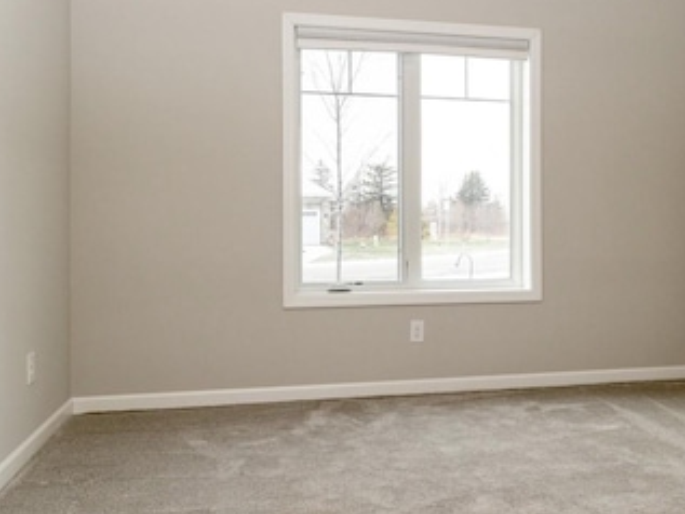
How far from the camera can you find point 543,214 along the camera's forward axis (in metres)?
3.72

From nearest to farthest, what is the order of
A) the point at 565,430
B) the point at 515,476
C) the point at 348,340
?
the point at 515,476
the point at 565,430
the point at 348,340

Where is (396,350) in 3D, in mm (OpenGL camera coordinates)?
(305, -505, -3671)

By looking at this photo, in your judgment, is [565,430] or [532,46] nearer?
[565,430]

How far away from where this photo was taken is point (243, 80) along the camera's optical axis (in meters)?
3.42

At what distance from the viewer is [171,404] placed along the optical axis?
3493 millimetres

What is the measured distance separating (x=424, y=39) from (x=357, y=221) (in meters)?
1.08

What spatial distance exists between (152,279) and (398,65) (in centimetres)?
176

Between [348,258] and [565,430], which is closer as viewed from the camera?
[565,430]

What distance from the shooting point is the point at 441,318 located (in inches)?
146

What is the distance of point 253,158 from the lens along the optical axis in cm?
346

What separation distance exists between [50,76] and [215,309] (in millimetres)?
1349

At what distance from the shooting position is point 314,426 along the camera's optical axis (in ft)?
10.3

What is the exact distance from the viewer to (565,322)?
149 inches

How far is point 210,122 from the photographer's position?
11.2ft

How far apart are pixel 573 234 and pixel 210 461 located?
232cm

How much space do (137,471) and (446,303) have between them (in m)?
1.79

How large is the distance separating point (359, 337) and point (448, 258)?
695 millimetres

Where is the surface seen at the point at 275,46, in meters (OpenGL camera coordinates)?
(-0.34, 1.11, -3.44)

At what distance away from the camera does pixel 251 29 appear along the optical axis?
11.2ft

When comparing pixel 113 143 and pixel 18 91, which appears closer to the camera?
pixel 18 91

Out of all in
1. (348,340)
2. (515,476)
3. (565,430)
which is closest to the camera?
(515,476)

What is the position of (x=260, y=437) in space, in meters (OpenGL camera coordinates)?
(-0.35, -0.78, -3.01)
